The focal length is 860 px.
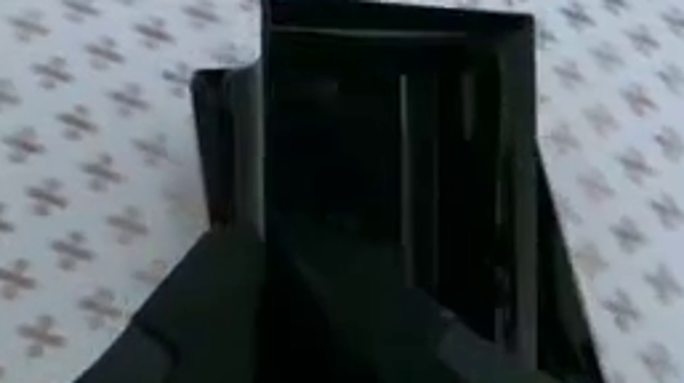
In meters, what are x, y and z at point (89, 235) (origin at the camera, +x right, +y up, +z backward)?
(-0.048, -0.009, -0.160)

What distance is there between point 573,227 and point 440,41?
0.08 m

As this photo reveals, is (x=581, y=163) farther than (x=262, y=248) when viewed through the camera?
Yes

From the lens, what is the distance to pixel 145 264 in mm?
162

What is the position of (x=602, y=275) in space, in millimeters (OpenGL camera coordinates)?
(52, -16, -192)

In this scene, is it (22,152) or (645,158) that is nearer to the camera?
(22,152)

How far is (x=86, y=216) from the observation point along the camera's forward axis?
0.16 m

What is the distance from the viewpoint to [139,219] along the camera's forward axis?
164mm

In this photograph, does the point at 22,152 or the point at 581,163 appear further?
the point at 581,163

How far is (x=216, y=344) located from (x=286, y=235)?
0.097 ft

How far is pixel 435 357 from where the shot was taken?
0.07 m

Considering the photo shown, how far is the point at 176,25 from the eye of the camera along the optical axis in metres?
0.18

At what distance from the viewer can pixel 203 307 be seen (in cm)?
7.9

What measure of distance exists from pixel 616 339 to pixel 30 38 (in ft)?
0.43

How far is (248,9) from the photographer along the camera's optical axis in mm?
185

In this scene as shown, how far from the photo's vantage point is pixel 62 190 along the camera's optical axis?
0.527 feet

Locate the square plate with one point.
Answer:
(264, 195)

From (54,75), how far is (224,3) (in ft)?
0.13
